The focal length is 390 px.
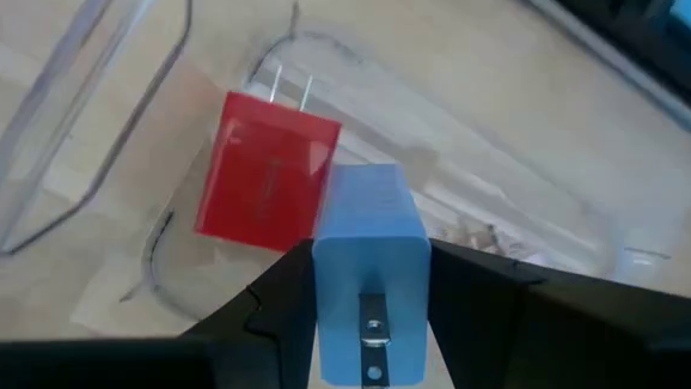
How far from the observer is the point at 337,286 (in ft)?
0.302

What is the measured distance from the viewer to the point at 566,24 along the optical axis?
0.668ft

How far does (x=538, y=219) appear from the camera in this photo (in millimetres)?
212

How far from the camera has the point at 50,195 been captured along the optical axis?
0.160 metres

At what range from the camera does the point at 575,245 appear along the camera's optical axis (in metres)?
0.219

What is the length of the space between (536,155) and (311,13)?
0.136m

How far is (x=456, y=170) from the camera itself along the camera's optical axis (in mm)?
199

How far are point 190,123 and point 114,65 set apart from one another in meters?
0.039

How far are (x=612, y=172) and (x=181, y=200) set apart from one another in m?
0.230

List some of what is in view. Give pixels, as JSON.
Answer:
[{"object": "clear plastic tray", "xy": [134, 133]}]

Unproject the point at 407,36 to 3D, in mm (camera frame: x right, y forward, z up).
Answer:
(30, 188, 77)

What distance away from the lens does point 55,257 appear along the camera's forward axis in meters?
0.162

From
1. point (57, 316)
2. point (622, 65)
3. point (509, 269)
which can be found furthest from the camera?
point (622, 65)

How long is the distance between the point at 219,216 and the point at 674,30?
0.231 meters

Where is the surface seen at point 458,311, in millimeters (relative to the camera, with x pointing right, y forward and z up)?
(23, 79, -24)

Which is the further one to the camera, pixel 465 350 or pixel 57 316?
pixel 57 316

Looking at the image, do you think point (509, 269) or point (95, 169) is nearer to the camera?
point (509, 269)

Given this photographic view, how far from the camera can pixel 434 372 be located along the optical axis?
0.674 feet
